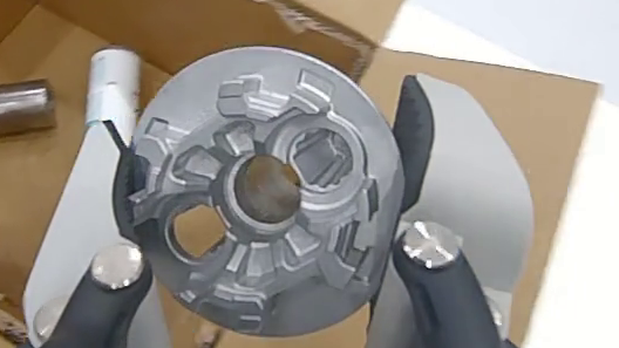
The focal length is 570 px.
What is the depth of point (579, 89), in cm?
28.7
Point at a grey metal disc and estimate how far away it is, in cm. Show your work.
Location: (258, 231)
Endpoints: (225, 328), (294, 53)
Span in pixels = √((294 − 225)² + (328 − 53)²) = 284 px
Real span ≈ 5.4 cm
Depth = focal length × real span / span in pixels = 570 × 5.4 / 284 = 10.8 cm
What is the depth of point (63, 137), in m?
0.451
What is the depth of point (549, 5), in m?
1.437
